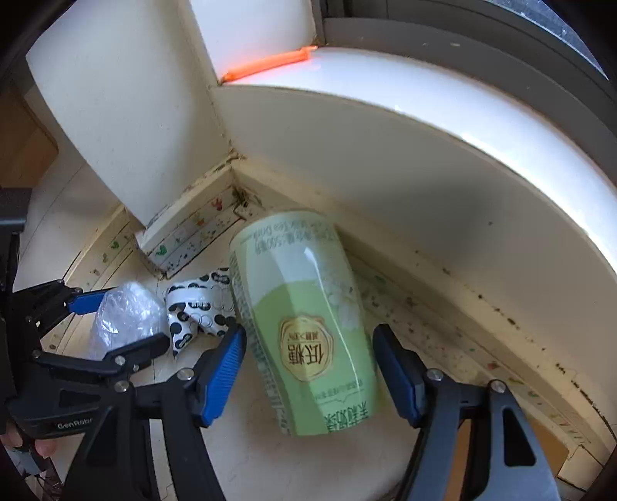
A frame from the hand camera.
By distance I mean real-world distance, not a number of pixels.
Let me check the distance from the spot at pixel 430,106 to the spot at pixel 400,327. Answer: About 0.127 m.
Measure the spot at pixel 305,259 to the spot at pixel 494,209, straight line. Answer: Straight line: 0.080 m.
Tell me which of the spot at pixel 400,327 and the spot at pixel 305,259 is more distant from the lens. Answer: The spot at pixel 400,327 is the more distant one.
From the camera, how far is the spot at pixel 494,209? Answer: 0.067 m, roughly.
